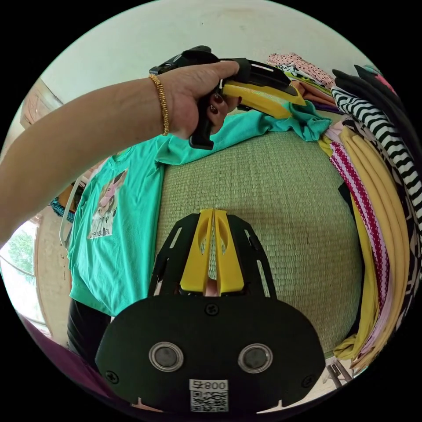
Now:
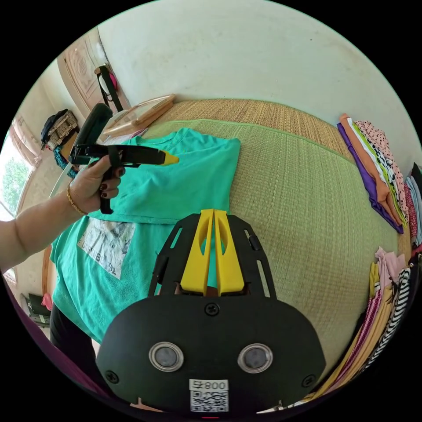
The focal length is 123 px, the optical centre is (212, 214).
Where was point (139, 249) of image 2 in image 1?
[121, 205]
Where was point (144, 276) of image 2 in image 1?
[124, 218]
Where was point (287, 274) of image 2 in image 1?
[207, 168]
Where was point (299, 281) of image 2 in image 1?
[219, 168]
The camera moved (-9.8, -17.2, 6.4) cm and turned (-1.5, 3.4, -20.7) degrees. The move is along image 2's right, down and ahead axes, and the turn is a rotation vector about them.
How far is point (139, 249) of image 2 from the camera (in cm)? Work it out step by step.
In image 1: (121, 205)
Lens distortion: too large to triangulate
Estimated depth ~ 18.5 cm
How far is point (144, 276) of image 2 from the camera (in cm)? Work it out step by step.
In image 1: (124, 218)
Lens distortion: too large to triangulate
Estimated depth ~ 16.6 cm
